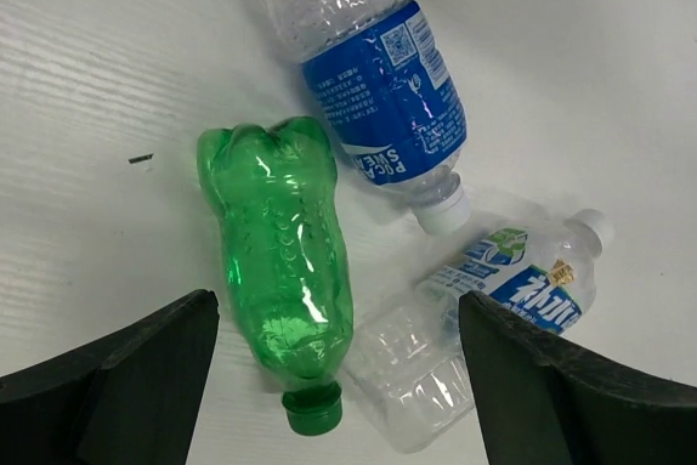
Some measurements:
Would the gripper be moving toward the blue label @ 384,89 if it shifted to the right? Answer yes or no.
yes
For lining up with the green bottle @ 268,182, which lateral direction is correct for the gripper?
left
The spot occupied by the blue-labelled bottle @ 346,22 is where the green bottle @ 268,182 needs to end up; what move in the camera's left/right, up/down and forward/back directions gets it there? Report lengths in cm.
right 3.2 centimetres / up 6.8 centimetres / forward 0.2 centimetres
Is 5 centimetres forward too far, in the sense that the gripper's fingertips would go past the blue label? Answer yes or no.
no
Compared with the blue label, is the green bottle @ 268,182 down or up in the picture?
down
